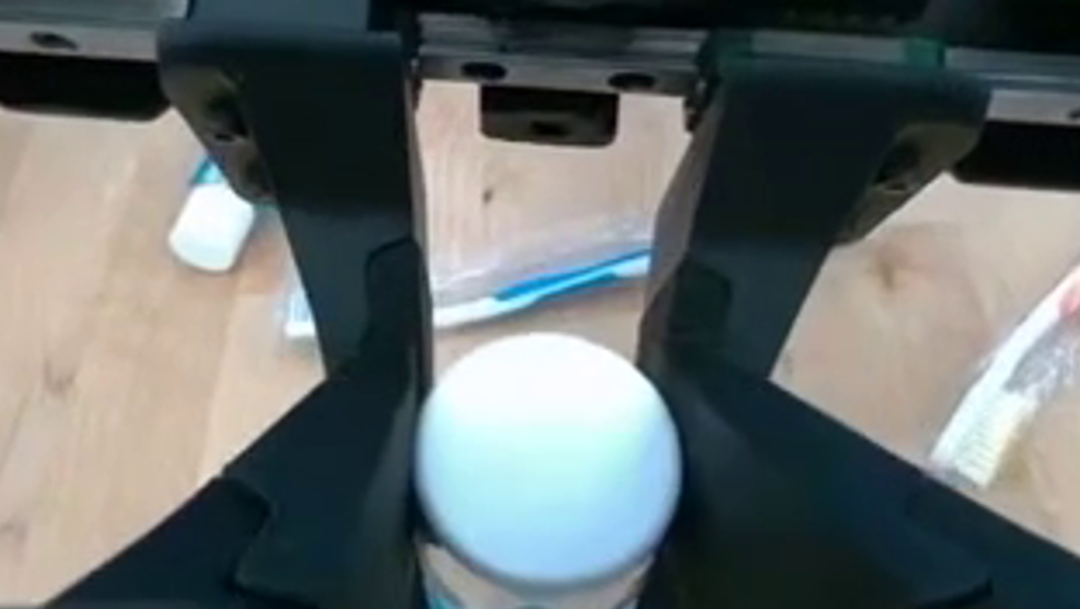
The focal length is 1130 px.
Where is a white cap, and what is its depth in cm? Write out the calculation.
Location: (545, 423)
Edge pixels: (548, 337), (548, 586)
Apparent span = 586 - 337 = 249 px
Real span ≈ 2.1 cm
Depth = focal length * real span / apparent span = 1130 * 2.1 / 249 = 9.5 cm
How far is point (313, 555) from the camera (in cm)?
6.5
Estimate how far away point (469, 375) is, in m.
0.10
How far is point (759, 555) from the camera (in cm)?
8.0
